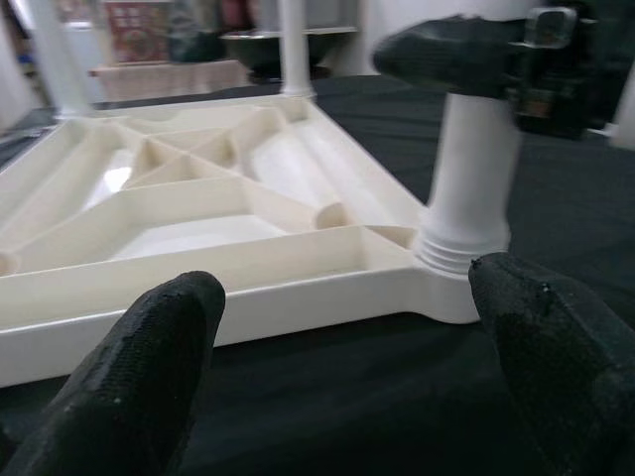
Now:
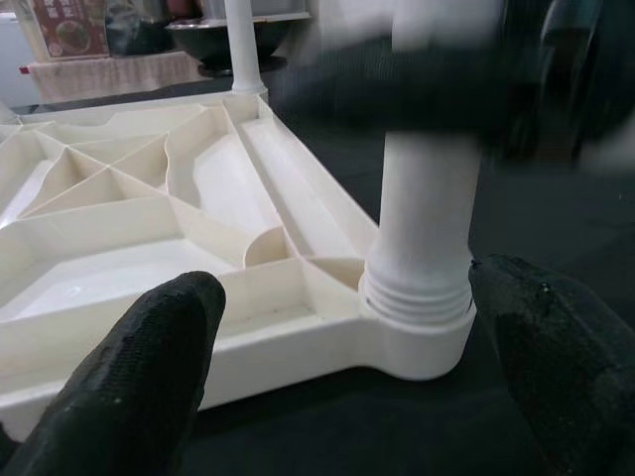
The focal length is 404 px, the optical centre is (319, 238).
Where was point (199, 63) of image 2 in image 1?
[249, 71]
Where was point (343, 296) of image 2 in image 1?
[396, 252]
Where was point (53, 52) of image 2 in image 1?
[119, 57]
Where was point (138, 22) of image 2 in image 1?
[196, 32]
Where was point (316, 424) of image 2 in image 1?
[372, 349]
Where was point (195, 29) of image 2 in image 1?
[249, 39]
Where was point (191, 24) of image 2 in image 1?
[245, 35]
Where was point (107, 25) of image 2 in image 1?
[169, 34]
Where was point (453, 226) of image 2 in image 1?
[494, 192]
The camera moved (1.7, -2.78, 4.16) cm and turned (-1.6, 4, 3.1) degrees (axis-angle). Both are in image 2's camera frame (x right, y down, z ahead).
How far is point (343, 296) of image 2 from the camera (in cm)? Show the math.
Match in image 1: (396, 252)
Lens distortion: small
With the camera's turn undone = (396, 252) rotated by (1.6, -4, -3.1) degrees = (367, 237)
Parallax in y = 237 − 296 = -59 px
Pixels from centre = 237 − 238 = -1 px
Depth = (focal length × move down − pixels from centre × move ahead) ÷ parallax = (404 × (-2.78) − (-1) × 4.16) ÷ (-59) = (-1123.12 − (-4.16)) ÷ (-59) = -1118.96 ÷ (-59) = 19.0 cm
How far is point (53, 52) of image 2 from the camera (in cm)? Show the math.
Match in image 1: (119, 57)
Lens distortion: small
With the camera's turn undone = (119, 57) rotated by (1.6, -4, -3.1) degrees = (69, 48)
Parallax in x = 69 − 53 = 16 px
Pixels from centre = 69 − 319 = -250 px
Depth = (focal length × move right − pixels from centre × move ahead) ÷ parallax = (404 × 1.7 − (-250) × 4.16) ÷ 16 = (686.8 − (-1040)) ÷ 16 = 1726.8 ÷ 16 = 107.9 cm
